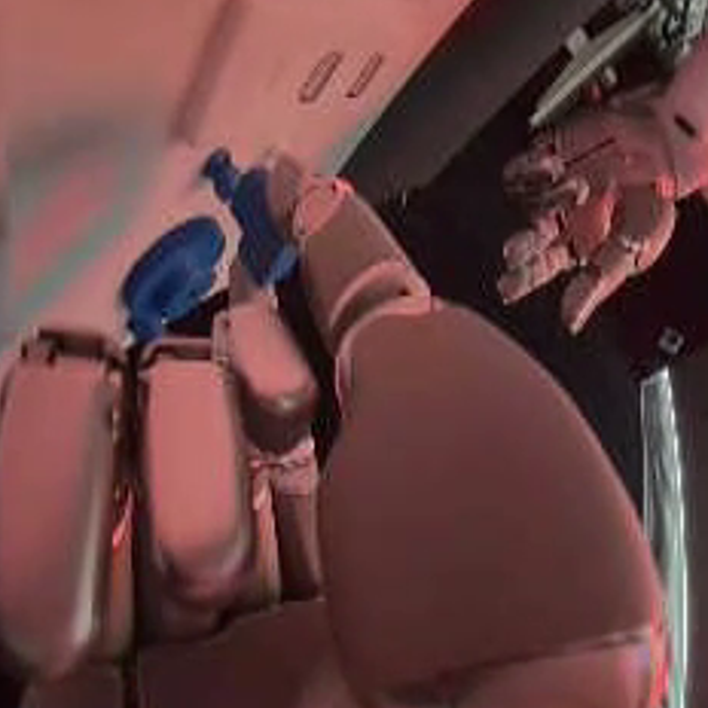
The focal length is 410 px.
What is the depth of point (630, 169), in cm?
23.4
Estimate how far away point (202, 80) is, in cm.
11.8
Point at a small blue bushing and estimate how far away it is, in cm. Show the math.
Location: (175, 273)
Endpoints: (130, 318), (218, 230)
Size in pixels = √((218 − 130)² + (318 − 230)²) = 124 px
True size ≈ 6.0 cm
Distance = focal length × true size / size in pixels = 410 × 6.0 / 124 = 19.8 cm
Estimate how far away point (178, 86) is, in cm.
11.4
